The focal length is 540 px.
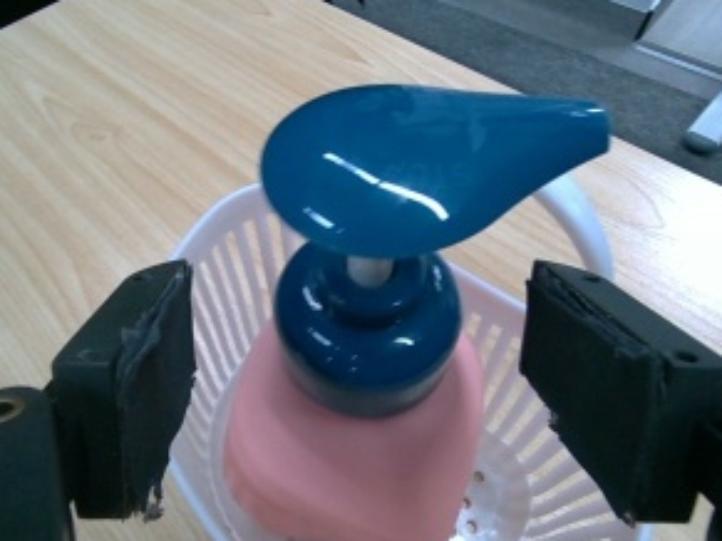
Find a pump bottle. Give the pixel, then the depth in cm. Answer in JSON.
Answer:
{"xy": [370, 388], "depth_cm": 10.1}

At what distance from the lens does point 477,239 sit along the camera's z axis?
0.284 m

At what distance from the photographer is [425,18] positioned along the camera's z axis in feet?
4.711

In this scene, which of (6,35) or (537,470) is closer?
(537,470)

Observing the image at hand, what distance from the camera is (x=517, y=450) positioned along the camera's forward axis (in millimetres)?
208

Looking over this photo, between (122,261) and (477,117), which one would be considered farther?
(122,261)

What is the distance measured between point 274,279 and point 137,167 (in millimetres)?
166

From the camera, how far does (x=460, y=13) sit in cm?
145.0

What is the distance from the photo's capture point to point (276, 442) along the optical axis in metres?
0.124

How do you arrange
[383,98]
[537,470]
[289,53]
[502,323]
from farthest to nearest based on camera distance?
[289,53]
[537,470]
[502,323]
[383,98]

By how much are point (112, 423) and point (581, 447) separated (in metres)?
0.068

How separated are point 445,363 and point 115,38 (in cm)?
38.2

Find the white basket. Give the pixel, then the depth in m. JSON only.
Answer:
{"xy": [554, 490], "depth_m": 0.197}

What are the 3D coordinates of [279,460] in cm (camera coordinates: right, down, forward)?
(-1.9, 4.4, 12.4)

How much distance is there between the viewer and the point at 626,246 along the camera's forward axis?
280mm

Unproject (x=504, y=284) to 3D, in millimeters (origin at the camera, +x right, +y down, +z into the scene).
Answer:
(69, 7, 269)

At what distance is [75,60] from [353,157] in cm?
37.7

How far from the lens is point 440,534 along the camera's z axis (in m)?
0.132

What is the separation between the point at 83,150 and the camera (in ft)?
1.023
